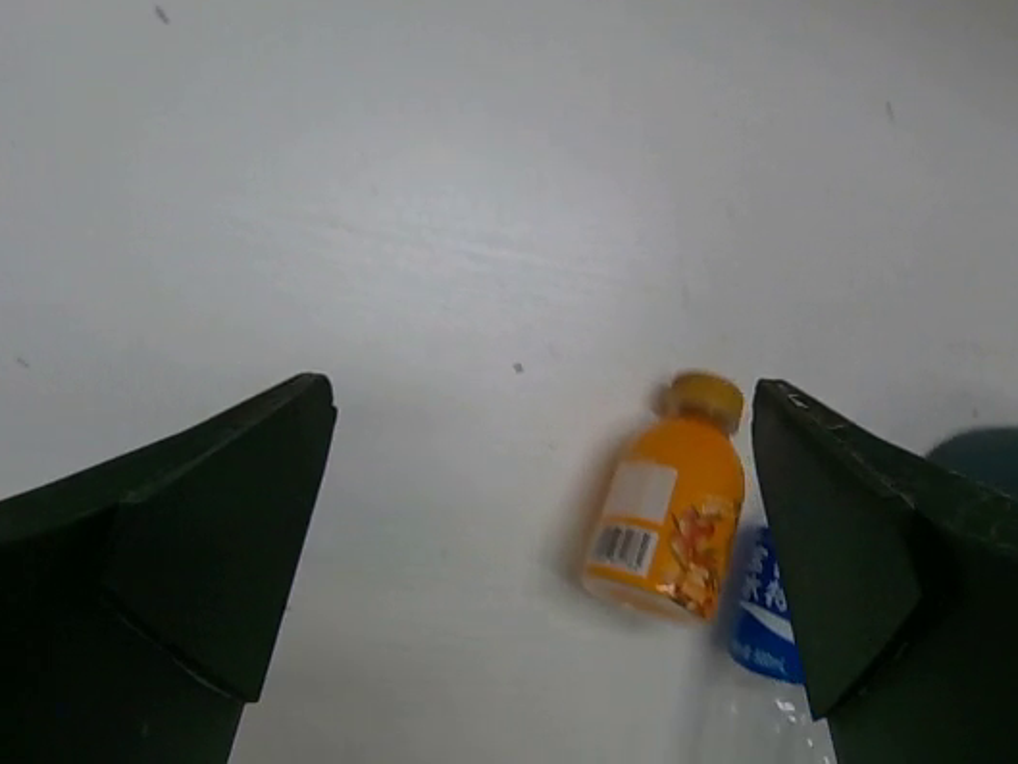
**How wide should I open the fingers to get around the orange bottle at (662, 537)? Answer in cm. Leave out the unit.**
6.2

